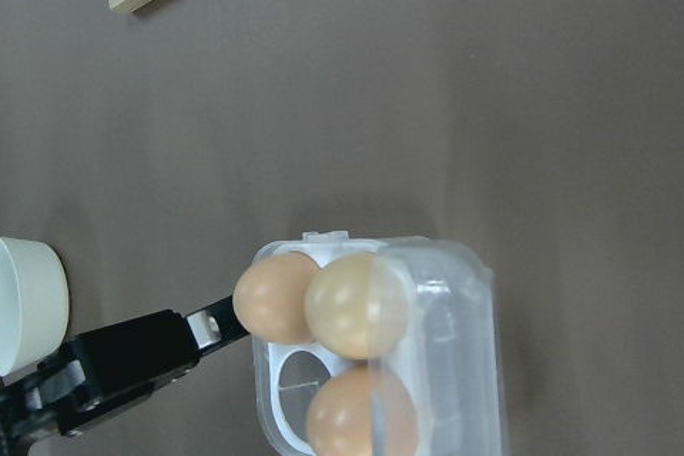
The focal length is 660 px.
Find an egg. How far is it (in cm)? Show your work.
Pixel: (268, 298)
Opposite edges: (270, 341), (277, 256)
Size in the image = sqrt((277 - 270)^2 + (341 - 256)^2) = 85 px
True size: about 3.6 cm
Depth = focal length * true size / size in the image = 660 * 3.6 / 85 = 28.0 cm
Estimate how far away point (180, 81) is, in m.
0.444
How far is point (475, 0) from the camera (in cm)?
28.2
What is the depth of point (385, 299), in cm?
21.0
